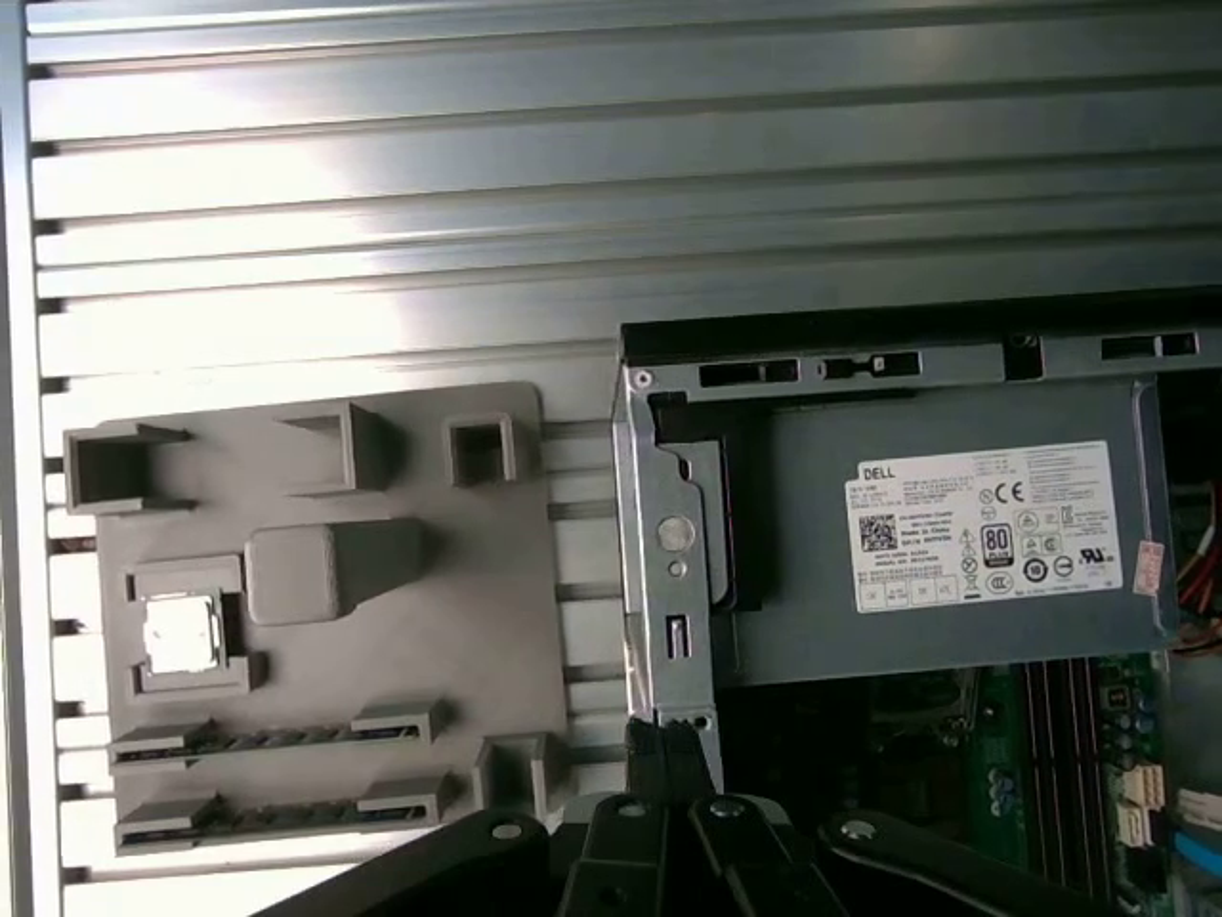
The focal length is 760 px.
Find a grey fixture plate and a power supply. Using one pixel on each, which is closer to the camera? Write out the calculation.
Grey fixture plate: pixel (461, 575), depth: about 36.2 cm
Power supply: pixel (955, 554), depth: about 21.3 cm
Comparison: 21.3 < 36.2
Closer: power supply
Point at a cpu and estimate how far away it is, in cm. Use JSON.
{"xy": [184, 633], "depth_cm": 34.8}
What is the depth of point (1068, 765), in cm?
34.6
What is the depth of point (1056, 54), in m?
0.377
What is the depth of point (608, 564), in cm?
36.8
